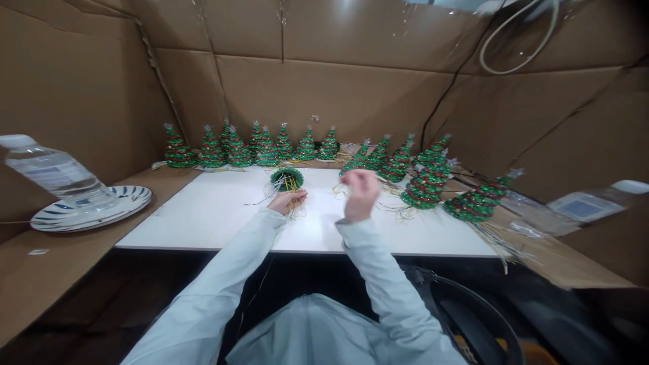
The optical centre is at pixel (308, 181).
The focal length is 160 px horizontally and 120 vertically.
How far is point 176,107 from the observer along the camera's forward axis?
0.63 metres

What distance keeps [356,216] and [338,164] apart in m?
0.52

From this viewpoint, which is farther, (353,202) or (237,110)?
(237,110)

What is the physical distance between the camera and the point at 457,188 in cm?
61.0

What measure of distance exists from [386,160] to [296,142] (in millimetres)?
411

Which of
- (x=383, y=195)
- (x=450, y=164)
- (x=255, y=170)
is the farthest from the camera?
(x=255, y=170)

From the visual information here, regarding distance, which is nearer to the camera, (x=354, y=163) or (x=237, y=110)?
(x=354, y=163)

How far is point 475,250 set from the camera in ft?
1.18

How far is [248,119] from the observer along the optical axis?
0.67 m

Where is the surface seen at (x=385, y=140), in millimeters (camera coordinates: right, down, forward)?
(304, -215, 630)

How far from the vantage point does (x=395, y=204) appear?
48.8 centimetres

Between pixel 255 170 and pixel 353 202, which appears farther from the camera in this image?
pixel 255 170

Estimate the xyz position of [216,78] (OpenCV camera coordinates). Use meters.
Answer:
(-0.330, -0.494, 0.577)

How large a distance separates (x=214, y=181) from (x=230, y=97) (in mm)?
435

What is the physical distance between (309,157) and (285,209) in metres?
0.41

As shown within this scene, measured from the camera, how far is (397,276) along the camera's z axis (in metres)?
0.24

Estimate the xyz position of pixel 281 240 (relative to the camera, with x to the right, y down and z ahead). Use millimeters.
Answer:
(-56, 168, 349)

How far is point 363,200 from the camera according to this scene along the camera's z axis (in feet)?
0.76

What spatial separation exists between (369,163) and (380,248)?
0.54 metres

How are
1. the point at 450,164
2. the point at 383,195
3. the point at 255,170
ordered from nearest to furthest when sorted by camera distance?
the point at 450,164
the point at 383,195
the point at 255,170

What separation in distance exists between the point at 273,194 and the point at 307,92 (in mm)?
545

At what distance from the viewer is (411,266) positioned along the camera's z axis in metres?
0.43

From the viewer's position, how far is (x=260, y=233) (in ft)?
1.05
